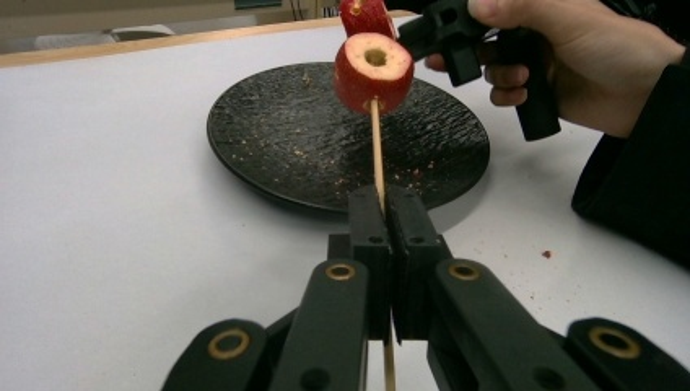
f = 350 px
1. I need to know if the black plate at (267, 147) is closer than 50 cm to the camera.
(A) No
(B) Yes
(B) Yes
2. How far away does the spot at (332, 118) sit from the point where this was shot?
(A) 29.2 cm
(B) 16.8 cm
(A) 29.2 cm
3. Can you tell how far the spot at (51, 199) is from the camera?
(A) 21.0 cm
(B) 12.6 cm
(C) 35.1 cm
(A) 21.0 cm
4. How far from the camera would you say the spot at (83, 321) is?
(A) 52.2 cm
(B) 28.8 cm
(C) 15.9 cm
(C) 15.9 cm
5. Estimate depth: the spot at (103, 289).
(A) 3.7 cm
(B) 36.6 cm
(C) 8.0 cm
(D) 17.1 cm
(D) 17.1 cm
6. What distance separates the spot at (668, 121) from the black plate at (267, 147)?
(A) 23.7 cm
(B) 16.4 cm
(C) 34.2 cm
(A) 23.7 cm
